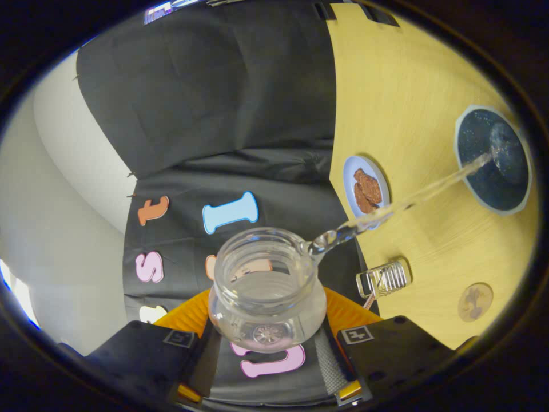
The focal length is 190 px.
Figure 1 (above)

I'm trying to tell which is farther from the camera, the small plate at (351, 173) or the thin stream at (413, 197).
the small plate
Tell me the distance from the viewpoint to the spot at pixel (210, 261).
about 77.9 cm
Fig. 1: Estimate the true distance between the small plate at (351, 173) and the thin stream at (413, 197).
about 24.1 cm
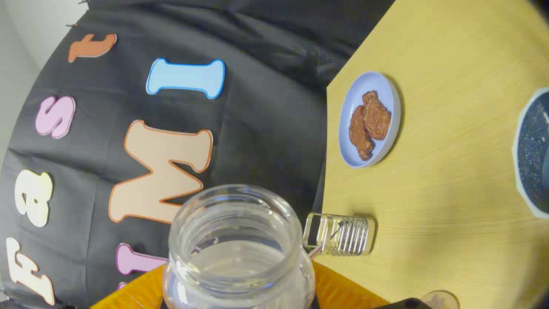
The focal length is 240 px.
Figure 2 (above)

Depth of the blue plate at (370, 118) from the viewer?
about 42.6 cm
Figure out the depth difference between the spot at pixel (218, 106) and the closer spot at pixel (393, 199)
about 41.7 cm
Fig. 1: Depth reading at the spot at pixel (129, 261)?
about 91.8 cm
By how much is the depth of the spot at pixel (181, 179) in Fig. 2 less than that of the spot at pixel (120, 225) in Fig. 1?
147.9 cm
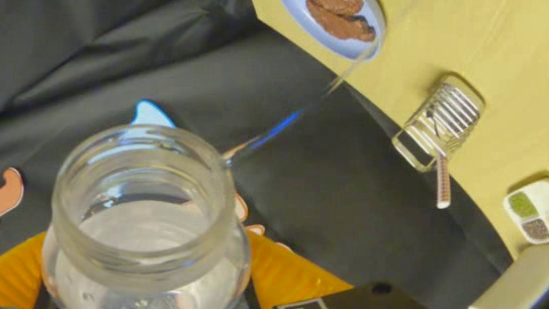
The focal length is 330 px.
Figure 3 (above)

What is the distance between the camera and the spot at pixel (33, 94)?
about 96.4 cm
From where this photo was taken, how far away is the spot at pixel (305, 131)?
about 74.0 cm
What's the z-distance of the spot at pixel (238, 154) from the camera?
about 75.7 cm
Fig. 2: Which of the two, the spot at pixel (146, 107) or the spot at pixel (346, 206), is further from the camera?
the spot at pixel (146, 107)
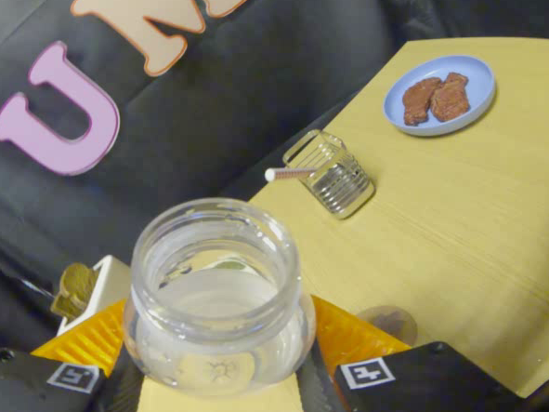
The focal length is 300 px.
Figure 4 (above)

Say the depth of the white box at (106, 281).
about 37.9 cm
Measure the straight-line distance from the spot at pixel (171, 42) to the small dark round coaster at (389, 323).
about 66.8 cm
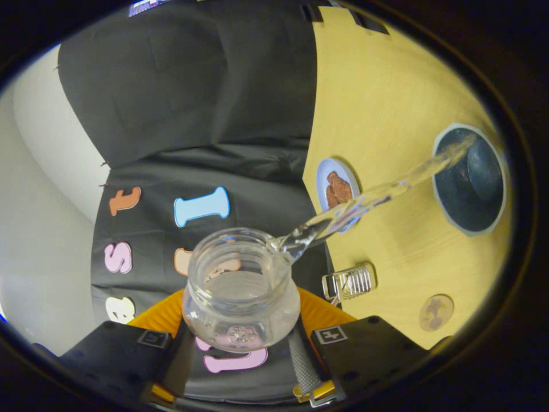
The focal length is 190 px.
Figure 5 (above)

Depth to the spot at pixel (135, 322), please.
about 6.3 cm
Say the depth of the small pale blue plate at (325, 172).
about 50.6 cm
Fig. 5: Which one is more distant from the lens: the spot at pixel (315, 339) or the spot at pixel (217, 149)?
the spot at pixel (217, 149)
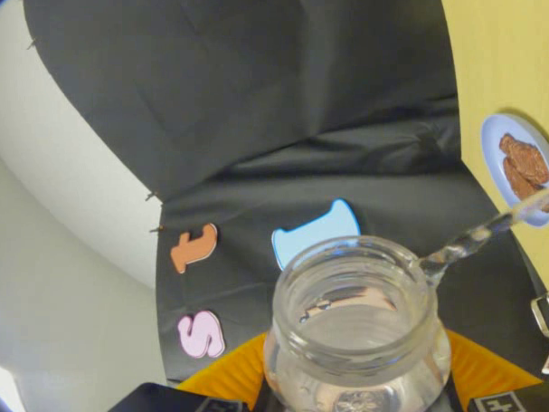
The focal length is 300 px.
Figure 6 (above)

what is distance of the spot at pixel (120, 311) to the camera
about 249.5 cm
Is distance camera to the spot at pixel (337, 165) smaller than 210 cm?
yep
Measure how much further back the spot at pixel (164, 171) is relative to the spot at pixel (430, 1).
about 93.3 cm
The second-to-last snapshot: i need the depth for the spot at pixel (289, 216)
about 77.9 cm
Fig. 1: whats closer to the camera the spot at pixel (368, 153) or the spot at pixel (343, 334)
the spot at pixel (343, 334)
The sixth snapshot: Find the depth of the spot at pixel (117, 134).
about 146.9 cm
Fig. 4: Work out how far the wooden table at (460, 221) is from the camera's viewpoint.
about 28.8 cm
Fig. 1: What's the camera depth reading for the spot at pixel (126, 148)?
about 112.3 cm
